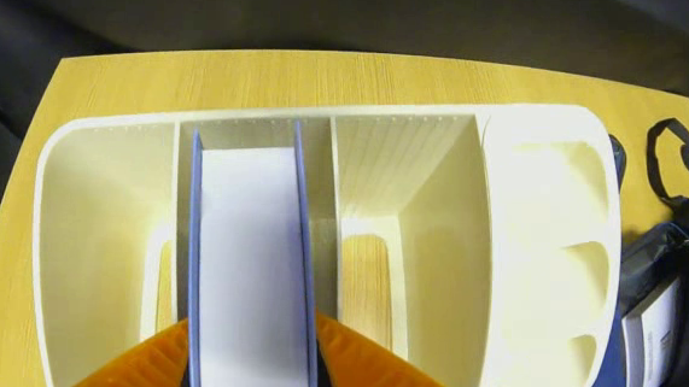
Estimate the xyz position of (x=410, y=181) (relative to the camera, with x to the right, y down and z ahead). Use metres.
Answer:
(0.050, -0.010, 0.287)

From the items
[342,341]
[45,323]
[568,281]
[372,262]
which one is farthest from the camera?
[372,262]

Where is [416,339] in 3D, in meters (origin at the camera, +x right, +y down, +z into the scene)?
(0.065, 0.137, 0.299)

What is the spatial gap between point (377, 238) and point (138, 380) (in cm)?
28.2

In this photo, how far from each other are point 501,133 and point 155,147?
20.1cm

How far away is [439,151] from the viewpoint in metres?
0.244

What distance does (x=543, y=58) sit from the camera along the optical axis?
0.490 m

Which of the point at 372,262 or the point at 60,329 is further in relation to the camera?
the point at 372,262

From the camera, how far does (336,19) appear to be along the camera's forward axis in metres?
0.427

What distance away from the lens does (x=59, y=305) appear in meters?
0.170

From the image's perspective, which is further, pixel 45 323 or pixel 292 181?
pixel 45 323

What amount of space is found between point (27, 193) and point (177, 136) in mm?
310

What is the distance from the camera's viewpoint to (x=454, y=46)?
47.4 centimetres

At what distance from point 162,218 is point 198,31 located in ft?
0.942

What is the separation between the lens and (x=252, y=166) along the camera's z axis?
0.403ft

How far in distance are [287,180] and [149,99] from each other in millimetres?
372

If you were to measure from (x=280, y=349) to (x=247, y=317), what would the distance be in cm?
1.4

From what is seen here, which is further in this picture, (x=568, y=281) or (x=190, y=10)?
(x=190, y=10)

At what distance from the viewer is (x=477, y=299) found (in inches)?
8.04

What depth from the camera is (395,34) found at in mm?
454

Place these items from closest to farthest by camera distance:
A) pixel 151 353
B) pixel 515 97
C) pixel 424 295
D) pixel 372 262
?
pixel 151 353 → pixel 424 295 → pixel 372 262 → pixel 515 97

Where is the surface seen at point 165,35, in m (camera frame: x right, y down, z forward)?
(-0.223, -0.233, 0.419)

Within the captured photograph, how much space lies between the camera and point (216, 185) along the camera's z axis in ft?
0.384
